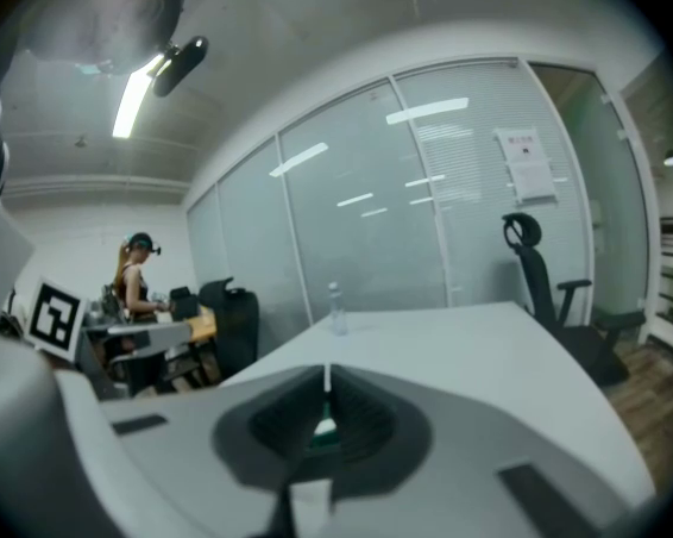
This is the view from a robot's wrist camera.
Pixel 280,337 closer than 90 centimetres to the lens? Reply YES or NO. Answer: NO
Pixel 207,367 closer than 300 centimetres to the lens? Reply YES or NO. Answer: YES
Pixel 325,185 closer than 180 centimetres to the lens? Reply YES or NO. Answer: YES
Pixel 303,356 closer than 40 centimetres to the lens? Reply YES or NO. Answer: NO
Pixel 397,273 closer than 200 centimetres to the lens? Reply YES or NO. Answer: YES
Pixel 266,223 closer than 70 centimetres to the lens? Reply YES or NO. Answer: NO
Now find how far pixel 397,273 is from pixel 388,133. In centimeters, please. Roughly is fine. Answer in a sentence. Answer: I get 95 centimetres.
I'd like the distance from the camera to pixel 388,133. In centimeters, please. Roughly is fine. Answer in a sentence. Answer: It's 105 centimetres away.
